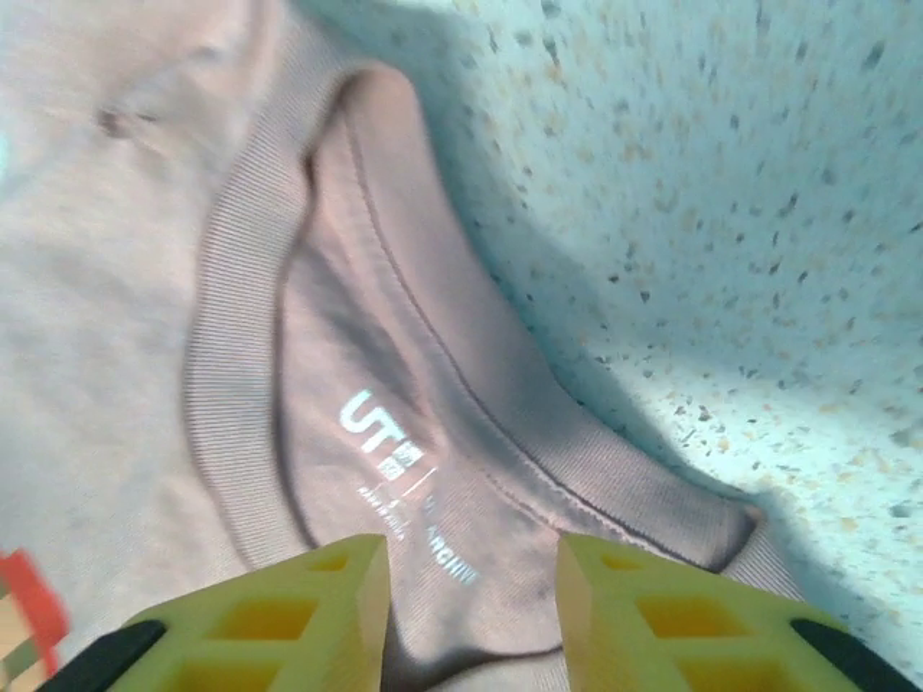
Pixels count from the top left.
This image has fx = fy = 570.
(1) If the ribbed collar near (231, 389) tows the white neck label near (390, 440) behind it, which way is the pair heading in the image, right or left?
1: right
2: left
Solution: 2
(2) Should I tell a person facing the camera to turn to their right from the ribbed collar near (231, 389) to find the white neck label near (390, 440)?
1: yes
2: no
Solution: 2
